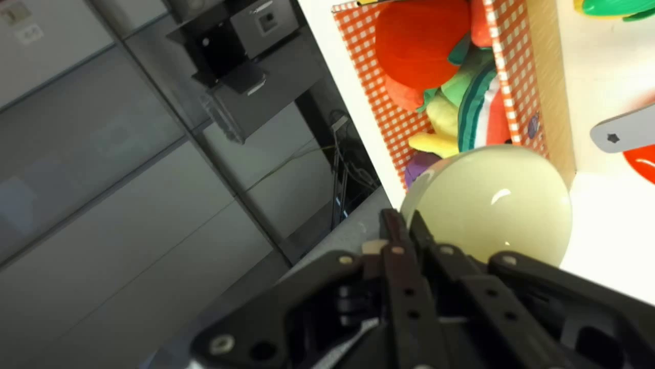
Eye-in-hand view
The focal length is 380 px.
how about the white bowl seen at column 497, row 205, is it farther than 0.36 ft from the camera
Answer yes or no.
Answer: yes
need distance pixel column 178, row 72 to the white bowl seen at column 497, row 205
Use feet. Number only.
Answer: 9.1
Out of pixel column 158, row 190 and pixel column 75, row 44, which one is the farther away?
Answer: pixel column 158, row 190
